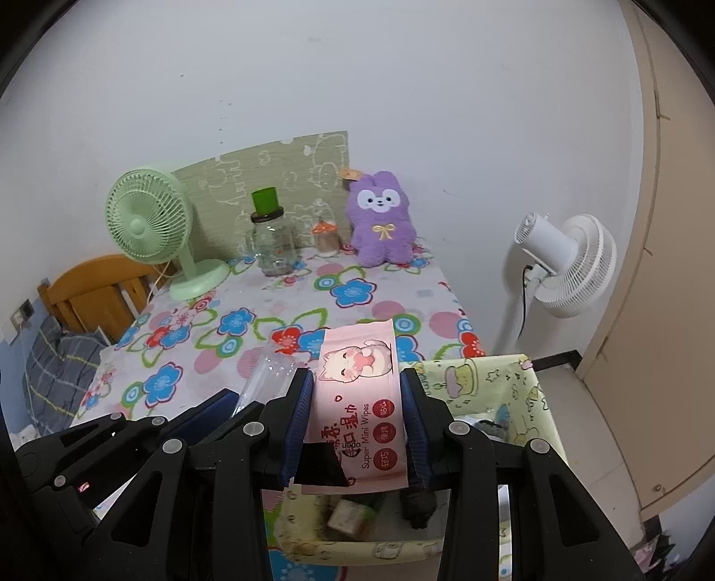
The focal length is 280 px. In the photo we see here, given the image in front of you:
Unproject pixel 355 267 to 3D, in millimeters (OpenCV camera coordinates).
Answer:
(0, -83, 579)

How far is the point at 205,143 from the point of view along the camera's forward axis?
51.8 cm

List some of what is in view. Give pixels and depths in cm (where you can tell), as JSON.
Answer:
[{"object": "white floor fan", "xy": [568, 264], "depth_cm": 51.8}, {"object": "wooden chair", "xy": [98, 291]}, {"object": "glass jar", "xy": [270, 248]}, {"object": "small bottle", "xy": [325, 238], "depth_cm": 60.5}, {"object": "green desk fan", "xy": [149, 223], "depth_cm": 40.2}, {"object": "flowered tablecloth", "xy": [357, 291], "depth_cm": 50.2}]

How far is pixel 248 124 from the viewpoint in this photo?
50.6cm

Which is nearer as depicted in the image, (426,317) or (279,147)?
(426,317)

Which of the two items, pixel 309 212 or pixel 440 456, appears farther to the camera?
pixel 309 212

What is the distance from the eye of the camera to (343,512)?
0.521ft

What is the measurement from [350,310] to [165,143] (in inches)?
25.57

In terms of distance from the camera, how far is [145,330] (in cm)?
47.3

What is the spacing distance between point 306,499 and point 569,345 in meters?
1.36

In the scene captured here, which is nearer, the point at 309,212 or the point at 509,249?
the point at 309,212

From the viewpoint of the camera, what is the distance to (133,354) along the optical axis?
0.41 metres

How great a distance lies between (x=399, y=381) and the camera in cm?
11.3

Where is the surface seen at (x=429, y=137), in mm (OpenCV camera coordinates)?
(174, -397, 545)

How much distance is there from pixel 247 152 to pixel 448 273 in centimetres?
63.0

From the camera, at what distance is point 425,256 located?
0.59 meters

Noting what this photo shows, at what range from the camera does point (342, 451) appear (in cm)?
9.6

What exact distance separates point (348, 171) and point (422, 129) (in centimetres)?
20.7
